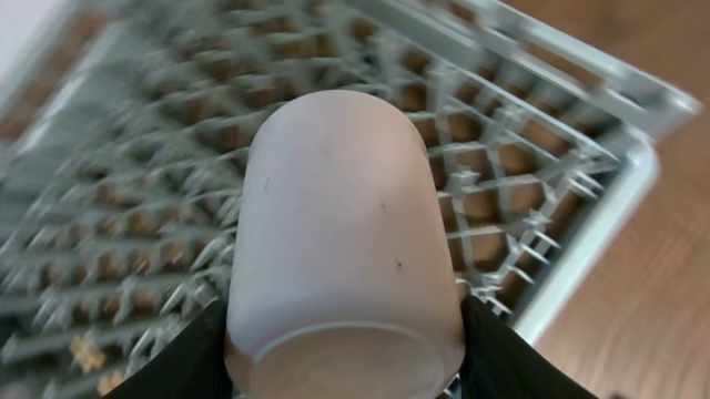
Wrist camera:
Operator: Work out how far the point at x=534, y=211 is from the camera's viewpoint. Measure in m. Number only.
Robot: 0.300
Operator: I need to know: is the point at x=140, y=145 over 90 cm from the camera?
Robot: No
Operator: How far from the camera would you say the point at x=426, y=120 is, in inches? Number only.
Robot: 12.6
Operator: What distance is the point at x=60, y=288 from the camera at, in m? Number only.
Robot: 0.382
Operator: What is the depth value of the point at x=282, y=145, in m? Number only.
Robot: 0.109
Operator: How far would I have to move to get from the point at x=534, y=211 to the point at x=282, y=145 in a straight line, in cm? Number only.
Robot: 26.0
